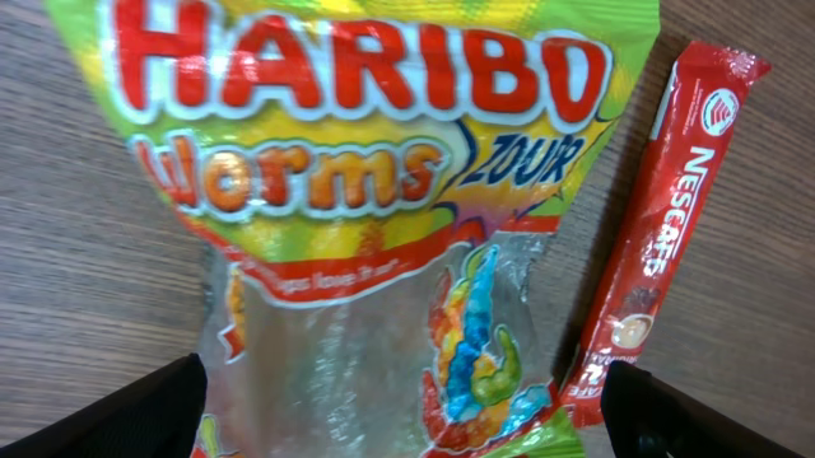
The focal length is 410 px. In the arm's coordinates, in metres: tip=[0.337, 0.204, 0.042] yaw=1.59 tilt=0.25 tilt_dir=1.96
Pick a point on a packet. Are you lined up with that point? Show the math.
Packet: at (366, 138)
Going straight down, the gripper lands at: (393, 351)
Gap right in the image ≈ -0.007 m
Gap up in the image ≈ 0.053 m
Image right, in the arm's axes = (cos(yaw), sin(yaw)) = (cos(1.59), sin(1.59)) = (-0.019, 1.000)
Image up, in the arm's axes = (-sin(yaw), cos(yaw)) = (-1.000, -0.019)
Move = gap right · image right + gap up · image up = -0.007 · (-0.019, 1.000) + 0.053 · (-1.000, -0.019) = (-0.053, -0.008) m
New position = tip + move = (0.337, 0.204) + (-0.053, -0.008) = (0.284, 0.196) m
Distance to move = √((-0.053)² + (-0.008)²) = 0.054 m
Lined up (within 0.02 m)? 0.054 ≥ 0.02, so no
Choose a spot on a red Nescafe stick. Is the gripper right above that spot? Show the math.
Red Nescafe stick: at (715, 75)
Going straight down, the gripper lands at: (393, 351)
Gap right in the image ≈ 0.113 m
Gap up in the image ≈ 0.067 m
Image right, in the arm's axes = (cos(yaw), sin(yaw)) = (cos(1.59), sin(1.59)) = (-0.019, 1.000)
Image up, in the arm's axes = (-sin(yaw), cos(yaw)) = (-1.000, -0.019)
Move = gap right · image right + gap up · image up = 0.113 · (-0.019, 1.000) + 0.067 · (-1.000, -0.019) = (-0.069, 0.112) m
New position = tip + move = (0.337, 0.204) + (-0.069, 0.112) = (0.268, 0.316) m
Distance to move = √((-0.069)² + 0.112²) = 0.132 m
Lined up (within 0.02 m)? 0.132 ≥ 0.02, so no
